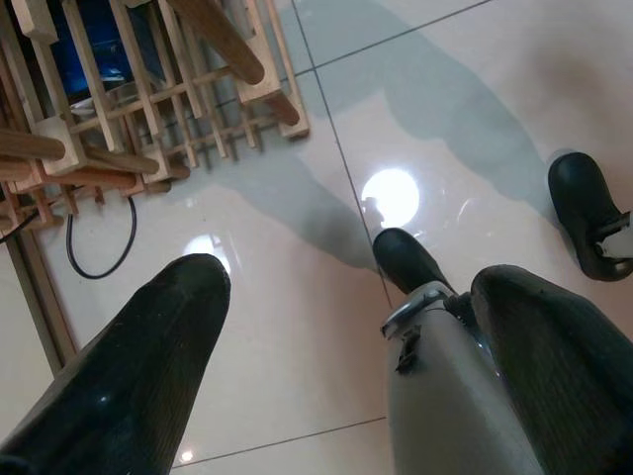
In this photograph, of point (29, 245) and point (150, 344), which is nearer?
point (150, 344)

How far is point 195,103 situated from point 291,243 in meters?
0.279

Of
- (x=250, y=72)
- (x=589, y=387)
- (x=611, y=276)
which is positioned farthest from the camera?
(x=611, y=276)

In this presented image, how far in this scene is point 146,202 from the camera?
2.202ft

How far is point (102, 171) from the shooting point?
468 mm

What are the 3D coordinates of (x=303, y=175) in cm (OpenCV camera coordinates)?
(-2.4, -9.8, 63.5)

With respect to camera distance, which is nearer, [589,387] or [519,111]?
[589,387]

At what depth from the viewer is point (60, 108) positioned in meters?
0.356

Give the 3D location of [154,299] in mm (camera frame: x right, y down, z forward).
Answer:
(-29, 11, 72)

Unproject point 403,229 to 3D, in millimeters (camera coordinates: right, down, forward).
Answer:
(132, -13, 627)

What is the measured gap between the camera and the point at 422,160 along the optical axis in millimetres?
610

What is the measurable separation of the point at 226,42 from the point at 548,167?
508 mm

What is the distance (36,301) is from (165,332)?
726 millimetres

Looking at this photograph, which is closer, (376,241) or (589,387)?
(589,387)

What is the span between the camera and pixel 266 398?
2.224ft

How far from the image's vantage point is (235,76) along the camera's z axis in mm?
341

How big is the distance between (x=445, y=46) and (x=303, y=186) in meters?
0.296

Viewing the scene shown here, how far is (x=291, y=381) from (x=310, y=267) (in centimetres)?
19.3

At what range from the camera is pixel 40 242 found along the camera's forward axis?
69.9 centimetres

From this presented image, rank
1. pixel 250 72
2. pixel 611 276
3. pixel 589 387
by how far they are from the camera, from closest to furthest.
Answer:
pixel 589 387 < pixel 250 72 < pixel 611 276

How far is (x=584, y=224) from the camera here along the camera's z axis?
554 mm

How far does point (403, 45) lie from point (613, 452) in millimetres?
627

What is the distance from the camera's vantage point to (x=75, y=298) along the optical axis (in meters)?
0.714
